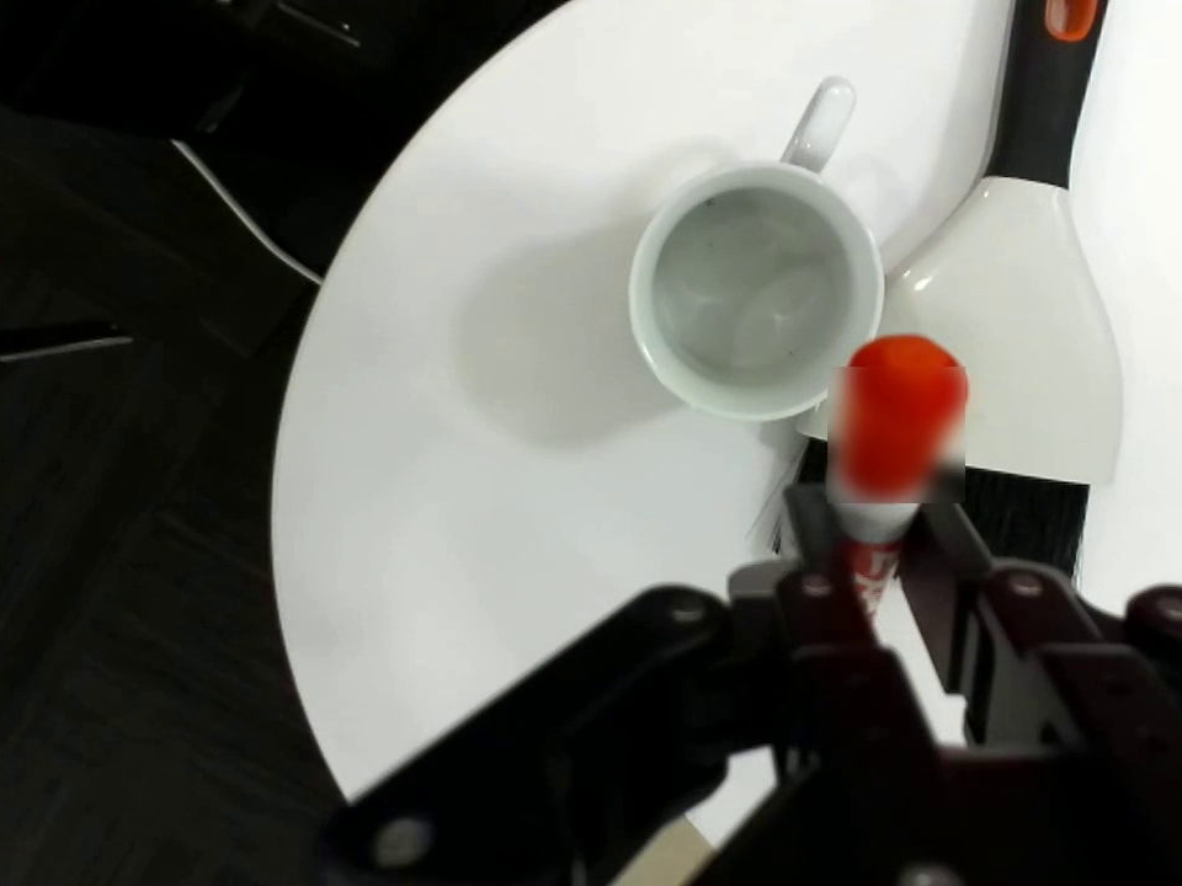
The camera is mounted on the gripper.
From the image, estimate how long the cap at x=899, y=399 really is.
28 mm
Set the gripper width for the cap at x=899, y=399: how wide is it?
18 mm
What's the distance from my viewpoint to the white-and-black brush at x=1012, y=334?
416 mm
